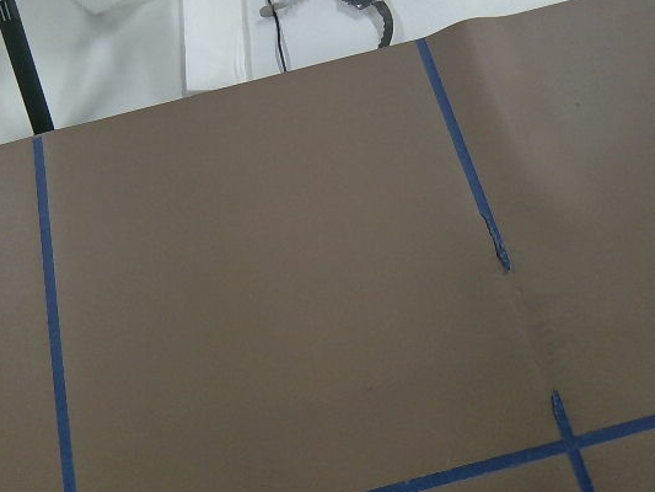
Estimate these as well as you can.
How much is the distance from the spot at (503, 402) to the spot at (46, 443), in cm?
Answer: 38.5 centimetres
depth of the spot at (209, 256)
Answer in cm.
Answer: 52.4 centimetres
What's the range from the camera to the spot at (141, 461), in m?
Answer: 0.473 metres
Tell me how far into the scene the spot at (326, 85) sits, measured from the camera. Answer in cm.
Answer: 57.1 centimetres
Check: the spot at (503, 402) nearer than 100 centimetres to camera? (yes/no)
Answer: yes
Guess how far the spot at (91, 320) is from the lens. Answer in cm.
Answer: 51.1 centimetres
